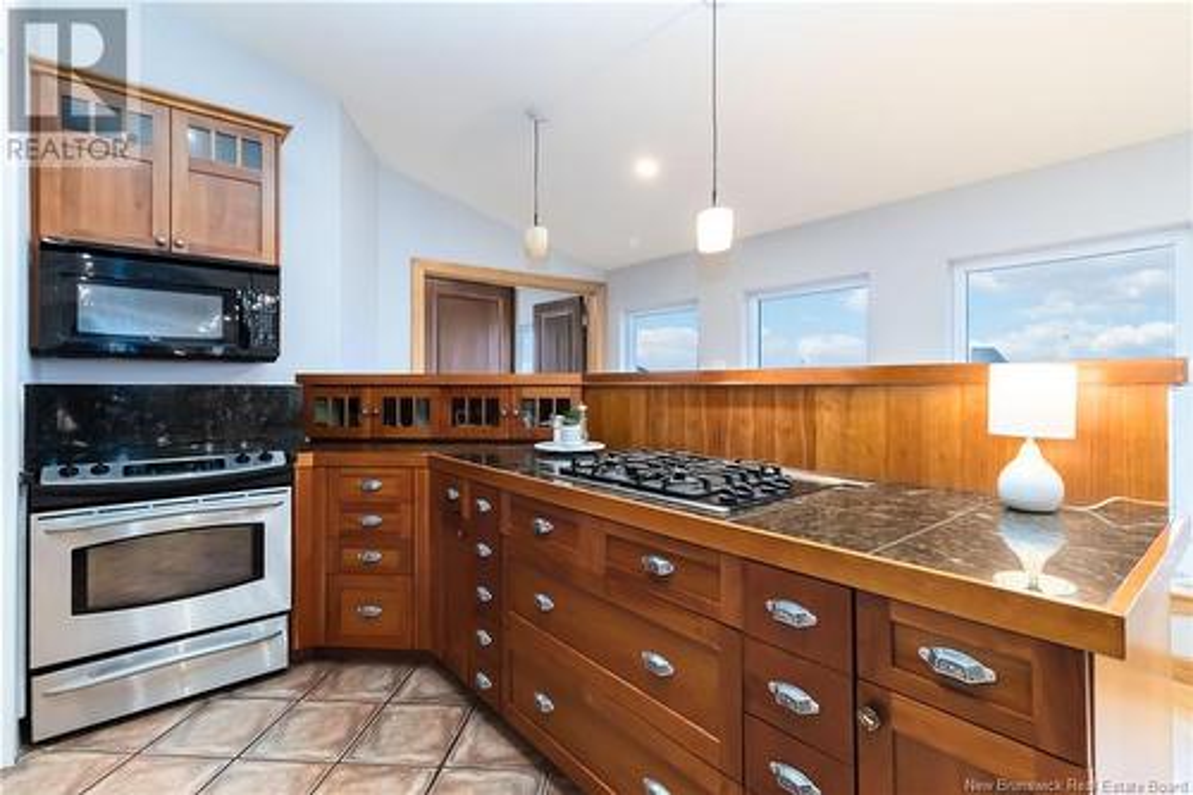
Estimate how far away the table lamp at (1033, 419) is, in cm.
127.7
